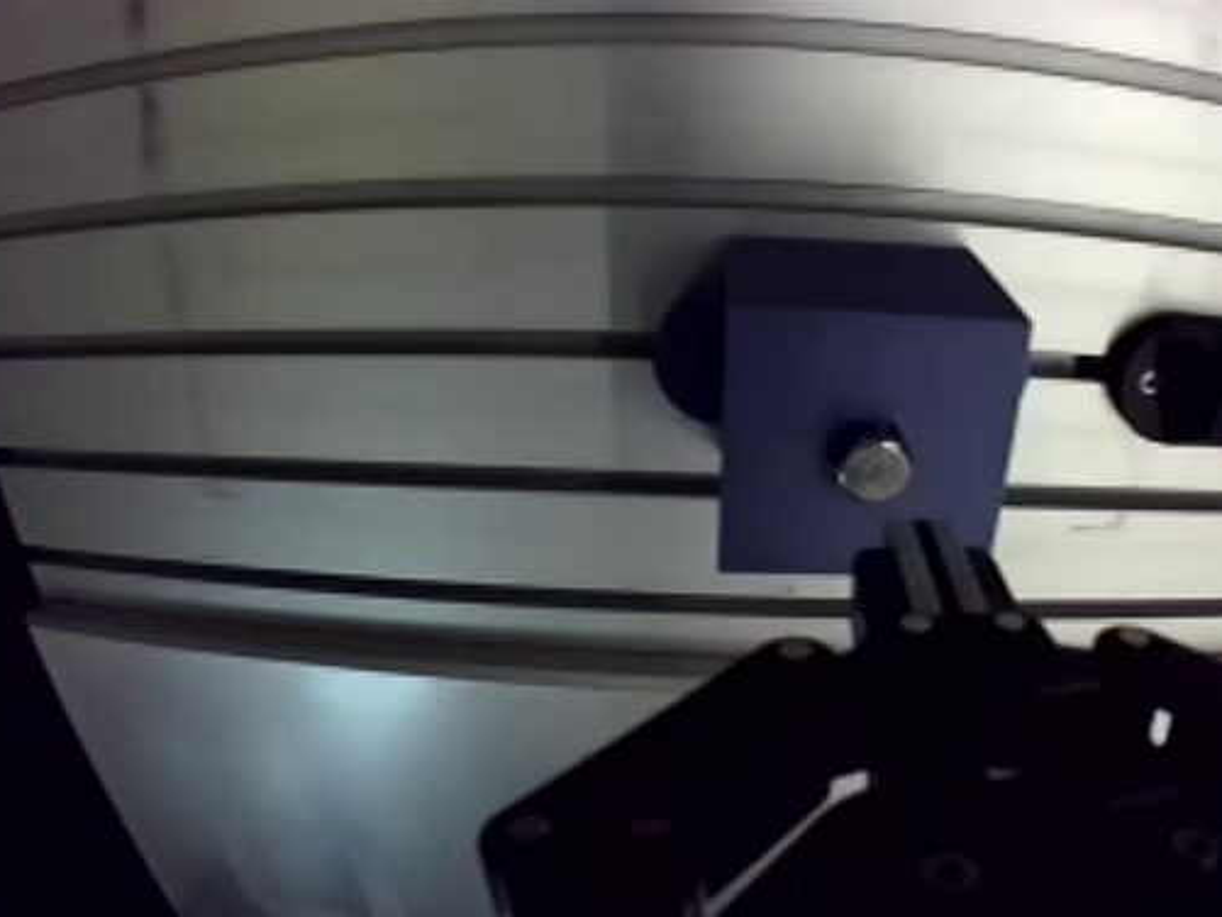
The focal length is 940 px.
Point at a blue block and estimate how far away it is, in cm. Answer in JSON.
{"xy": [876, 330], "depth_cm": 21.9}
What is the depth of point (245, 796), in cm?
38.1
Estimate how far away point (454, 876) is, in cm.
40.3
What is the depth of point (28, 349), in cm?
29.0
